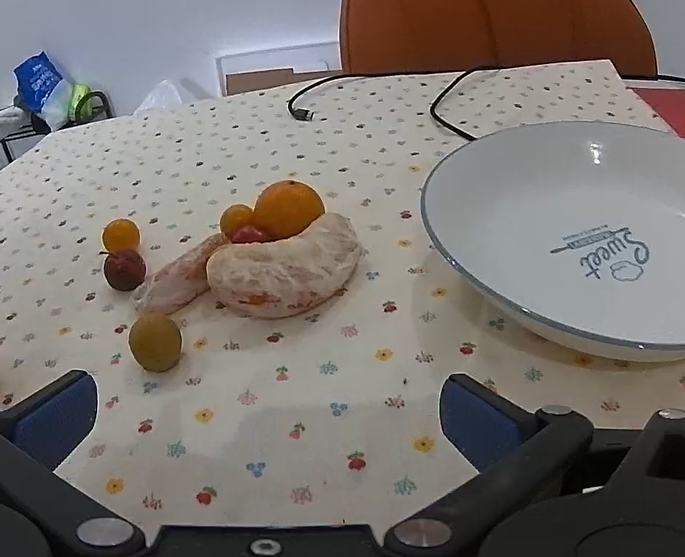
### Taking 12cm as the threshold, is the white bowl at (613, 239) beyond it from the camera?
Yes

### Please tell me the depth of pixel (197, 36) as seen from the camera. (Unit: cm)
168.6cm

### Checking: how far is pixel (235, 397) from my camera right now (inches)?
8.8in

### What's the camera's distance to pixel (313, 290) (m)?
0.259m

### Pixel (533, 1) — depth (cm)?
66.3cm

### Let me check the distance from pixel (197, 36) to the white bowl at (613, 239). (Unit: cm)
175.0cm

